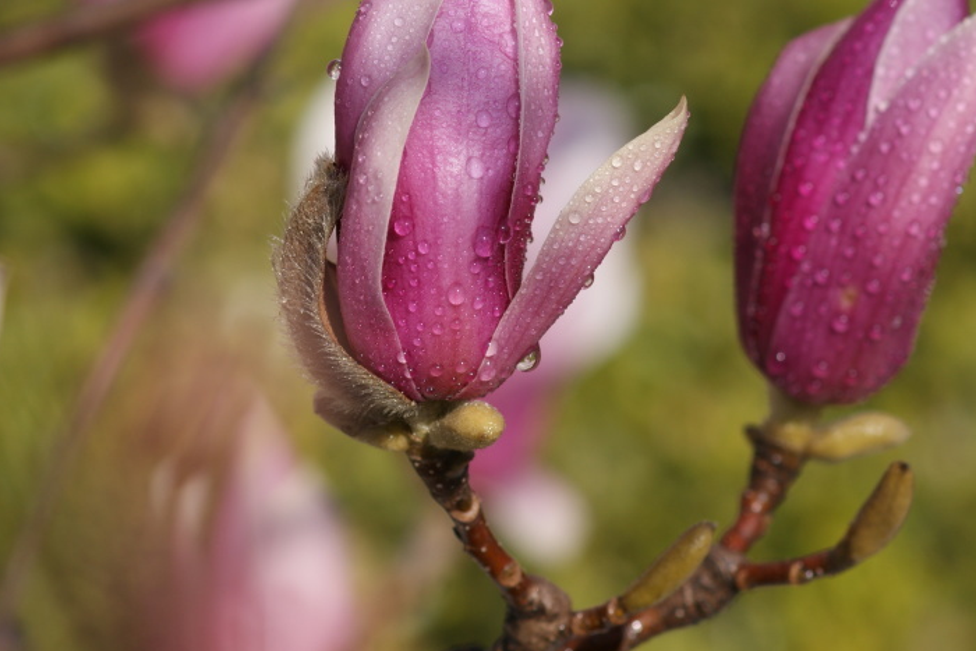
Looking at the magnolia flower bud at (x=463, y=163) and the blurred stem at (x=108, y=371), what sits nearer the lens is the magnolia flower bud.
